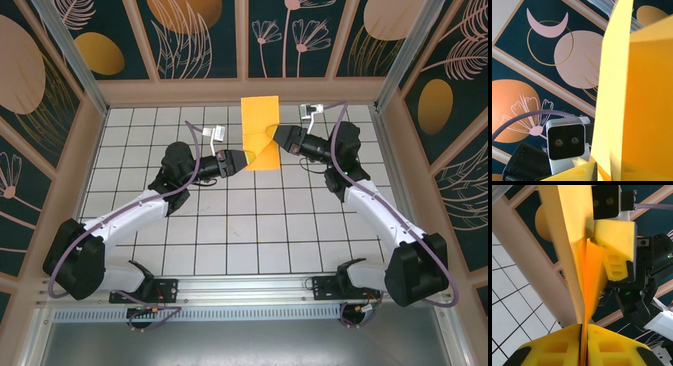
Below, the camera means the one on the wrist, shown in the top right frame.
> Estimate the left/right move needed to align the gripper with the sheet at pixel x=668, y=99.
It's 4.2 cm to the right.
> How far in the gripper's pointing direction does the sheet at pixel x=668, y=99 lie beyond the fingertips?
That'd be 3.7 cm.
